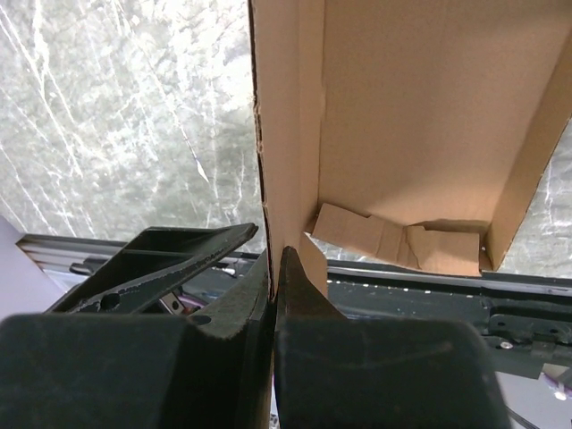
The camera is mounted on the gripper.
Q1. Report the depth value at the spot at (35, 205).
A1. 21.4 inches

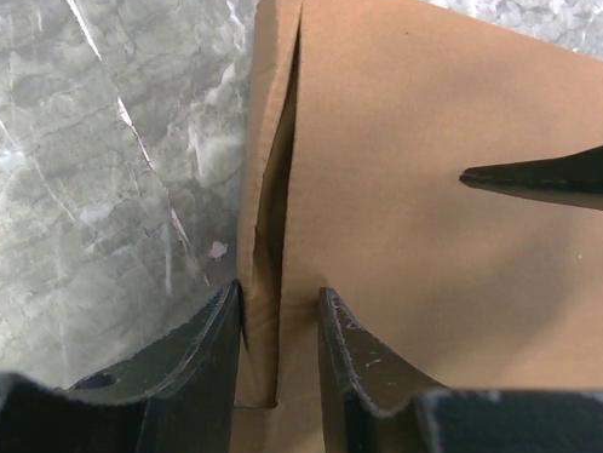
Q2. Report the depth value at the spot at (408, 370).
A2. 3.3 inches

